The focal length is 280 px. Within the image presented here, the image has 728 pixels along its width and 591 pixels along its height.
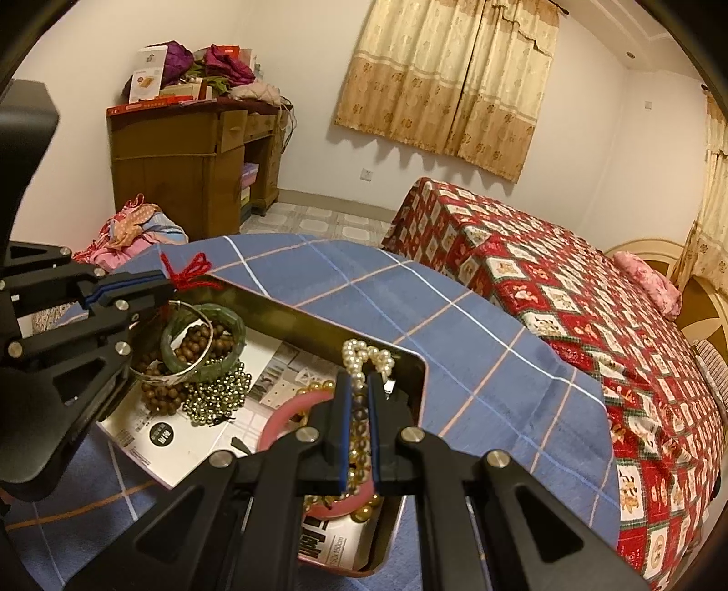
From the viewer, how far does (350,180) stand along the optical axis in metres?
2.00

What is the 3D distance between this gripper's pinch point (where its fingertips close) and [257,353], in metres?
0.12

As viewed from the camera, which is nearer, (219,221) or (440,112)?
(219,221)

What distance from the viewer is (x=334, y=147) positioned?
183.0cm

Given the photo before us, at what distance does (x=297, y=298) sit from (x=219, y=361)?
12.4cm

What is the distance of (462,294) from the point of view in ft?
1.14

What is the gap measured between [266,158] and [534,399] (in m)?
1.82

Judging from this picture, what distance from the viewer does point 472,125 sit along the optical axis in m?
1.55

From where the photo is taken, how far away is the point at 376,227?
2.06m

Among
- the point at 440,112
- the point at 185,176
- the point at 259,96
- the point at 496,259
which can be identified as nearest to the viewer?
the point at 496,259

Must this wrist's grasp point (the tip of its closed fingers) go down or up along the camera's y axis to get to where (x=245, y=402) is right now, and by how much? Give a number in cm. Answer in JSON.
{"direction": "down", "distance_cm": 2.9}

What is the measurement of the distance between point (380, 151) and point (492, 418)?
2073 mm

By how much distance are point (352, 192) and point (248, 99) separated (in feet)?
3.89

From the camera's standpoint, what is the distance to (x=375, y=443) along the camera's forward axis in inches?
3.03

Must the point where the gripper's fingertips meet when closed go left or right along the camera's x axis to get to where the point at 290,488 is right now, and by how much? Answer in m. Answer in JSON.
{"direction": "left", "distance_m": 0.016}

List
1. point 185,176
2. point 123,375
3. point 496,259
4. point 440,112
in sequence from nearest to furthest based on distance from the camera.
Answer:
point 123,375
point 496,259
point 185,176
point 440,112

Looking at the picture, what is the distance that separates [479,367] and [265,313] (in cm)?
20.9

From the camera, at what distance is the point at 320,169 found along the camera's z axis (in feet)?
6.38

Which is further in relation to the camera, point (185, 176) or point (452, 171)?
point (452, 171)

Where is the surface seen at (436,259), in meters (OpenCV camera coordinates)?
(0.256, -0.159, 0.850)

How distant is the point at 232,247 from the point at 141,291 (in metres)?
0.21

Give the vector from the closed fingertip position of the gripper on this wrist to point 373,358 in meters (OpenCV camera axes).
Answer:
(0.008, -0.011, 0.015)

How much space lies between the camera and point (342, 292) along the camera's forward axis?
0.30 metres

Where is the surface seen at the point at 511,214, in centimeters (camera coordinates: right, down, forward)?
(68.9, -41.9, 104.0)

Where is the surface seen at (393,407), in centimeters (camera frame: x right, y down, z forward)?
(1.4, 3.4, 9.4)

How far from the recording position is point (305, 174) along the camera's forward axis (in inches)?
77.40

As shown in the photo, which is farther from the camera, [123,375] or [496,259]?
[496,259]
